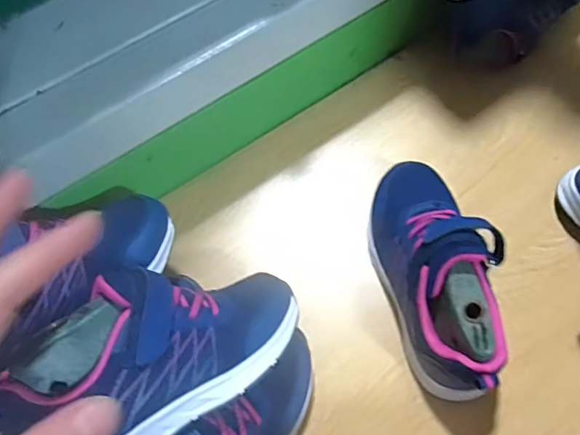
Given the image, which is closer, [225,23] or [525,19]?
[225,23]

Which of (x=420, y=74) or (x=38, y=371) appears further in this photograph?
(x=420, y=74)

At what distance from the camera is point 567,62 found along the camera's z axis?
519 millimetres

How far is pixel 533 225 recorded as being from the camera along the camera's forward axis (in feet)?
1.454

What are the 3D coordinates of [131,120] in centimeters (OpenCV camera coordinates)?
(-12.0, -7.4, 38.9)

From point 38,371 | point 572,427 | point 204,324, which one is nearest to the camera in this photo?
point 38,371

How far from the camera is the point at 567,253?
1.410ft

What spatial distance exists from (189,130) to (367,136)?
174 mm

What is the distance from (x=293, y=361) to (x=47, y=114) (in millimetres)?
253

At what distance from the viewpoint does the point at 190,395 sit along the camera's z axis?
29.9cm

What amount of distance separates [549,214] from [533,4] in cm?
20.2

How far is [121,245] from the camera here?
350mm

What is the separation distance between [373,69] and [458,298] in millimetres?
284

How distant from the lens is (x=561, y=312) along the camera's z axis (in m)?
0.410

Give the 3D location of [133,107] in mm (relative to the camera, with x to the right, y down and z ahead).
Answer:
(-116, -82, 382)

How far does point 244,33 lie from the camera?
0.398 meters

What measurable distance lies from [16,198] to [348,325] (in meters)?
0.275

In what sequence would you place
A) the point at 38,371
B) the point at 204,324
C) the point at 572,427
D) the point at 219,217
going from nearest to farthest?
the point at 38,371 < the point at 204,324 < the point at 572,427 < the point at 219,217

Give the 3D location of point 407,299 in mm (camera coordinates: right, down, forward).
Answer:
(90, 63, 378)

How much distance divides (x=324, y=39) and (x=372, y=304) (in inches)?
9.49

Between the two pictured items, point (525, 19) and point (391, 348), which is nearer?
point (391, 348)

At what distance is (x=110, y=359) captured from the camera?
283 millimetres

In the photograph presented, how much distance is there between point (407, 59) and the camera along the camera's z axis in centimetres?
52.5
